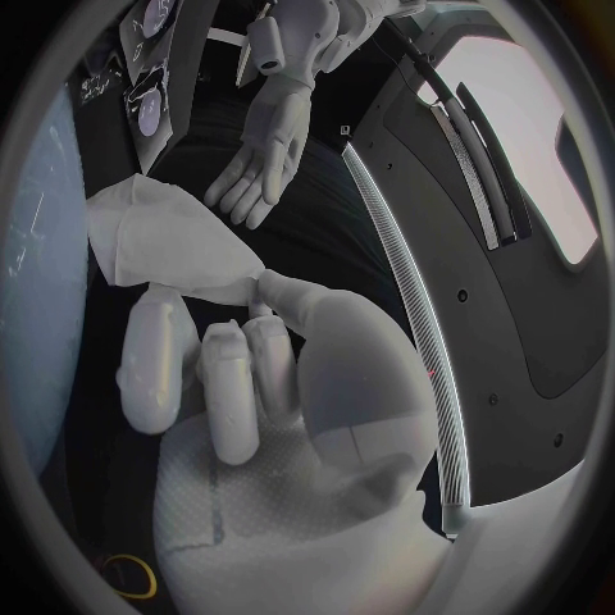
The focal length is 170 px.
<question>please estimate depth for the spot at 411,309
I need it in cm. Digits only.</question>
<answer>124</answer>
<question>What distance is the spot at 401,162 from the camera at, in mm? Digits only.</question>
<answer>1383</answer>
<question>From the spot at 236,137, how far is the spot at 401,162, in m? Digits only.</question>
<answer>1.59</answer>
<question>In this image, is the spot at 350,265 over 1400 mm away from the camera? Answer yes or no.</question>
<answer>no</answer>
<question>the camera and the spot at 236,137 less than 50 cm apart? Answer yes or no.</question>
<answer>no</answer>
